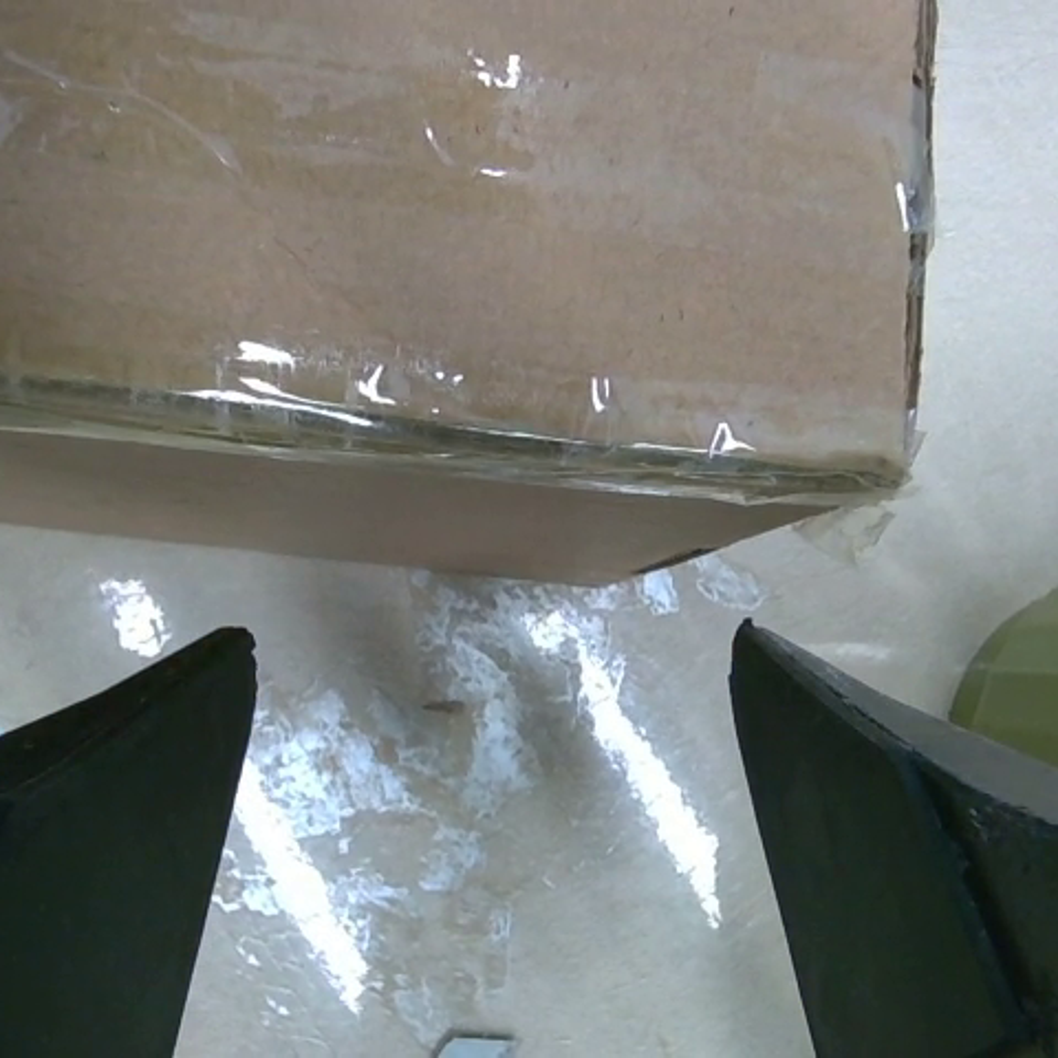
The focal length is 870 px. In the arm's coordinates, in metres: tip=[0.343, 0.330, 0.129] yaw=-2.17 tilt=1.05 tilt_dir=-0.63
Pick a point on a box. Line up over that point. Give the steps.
Box: at (536, 270)
Spot straight below the gripper: (474, 666)
Error right in the image ≈ 0.002 m
Error up in the image ≈ 0.033 m
Image right, in the arm's axes = (cos(yaw), sin(yaw)) = (cos(-2.17), sin(-2.17)) = (-0.564, -0.826)
Image up, in the arm's axes = (-sin(yaw), cos(yaw)) = (0.826, -0.564)
Move = error right · image right + error up · image up = 0.002 · (-0.564, -0.826) + 0.033 · (0.826, -0.564) = (0.026, -0.020) m
Target = tip + move = (0.343, 0.330) + (0.026, -0.020) = (0.369, 0.310) m
Length of the move = √(0.026² + (-0.020)²) = 0.033 m
Already lined up (within 0.02 m)? 0.033 ≥ 0.02, so no
